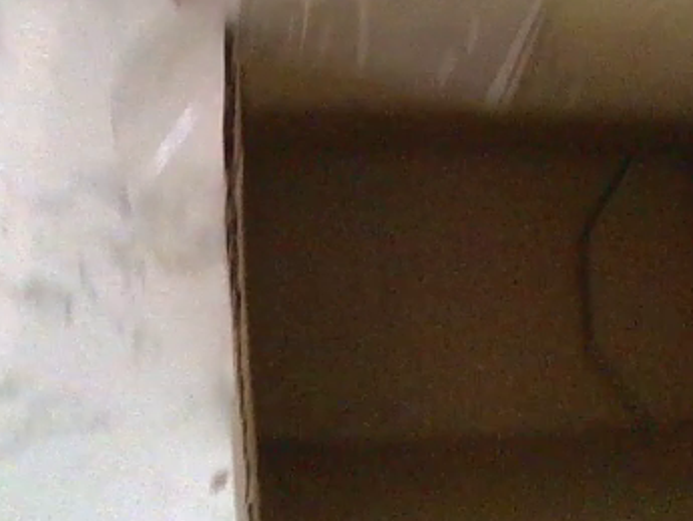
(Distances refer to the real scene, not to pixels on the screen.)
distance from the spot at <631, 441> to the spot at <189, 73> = 10.3 in
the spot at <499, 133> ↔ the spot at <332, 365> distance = 5.0 in
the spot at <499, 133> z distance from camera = 12.9 in
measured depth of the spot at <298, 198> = 14.1 in
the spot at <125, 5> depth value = 13.6 in
